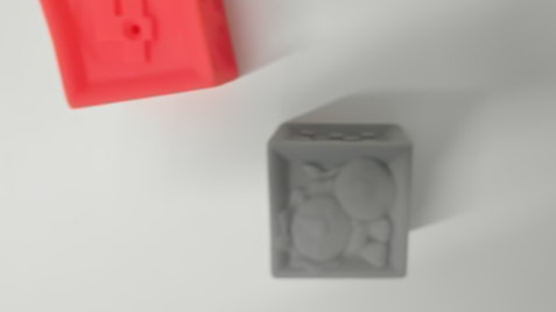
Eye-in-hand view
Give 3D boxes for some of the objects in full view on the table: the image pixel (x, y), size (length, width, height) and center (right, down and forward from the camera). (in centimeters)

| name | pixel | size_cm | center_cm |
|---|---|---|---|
| gray cube block | [339, 193] | [5.4, 5.2, 5.3] | [2.6, 1.6, 24.7] |

